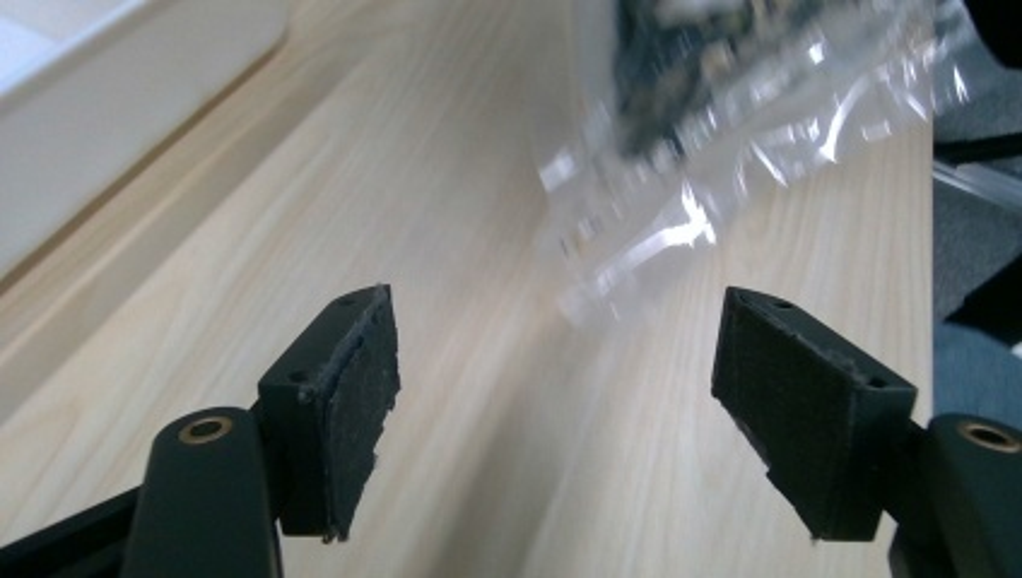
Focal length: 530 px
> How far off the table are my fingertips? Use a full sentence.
To bring its tips level with the table, the hand must descend 5.0 cm.
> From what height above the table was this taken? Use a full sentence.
The lens's height over the table is 15.2 cm.
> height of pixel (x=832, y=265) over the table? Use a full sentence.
Pixel (x=832, y=265) is 0.0 cm above the table.
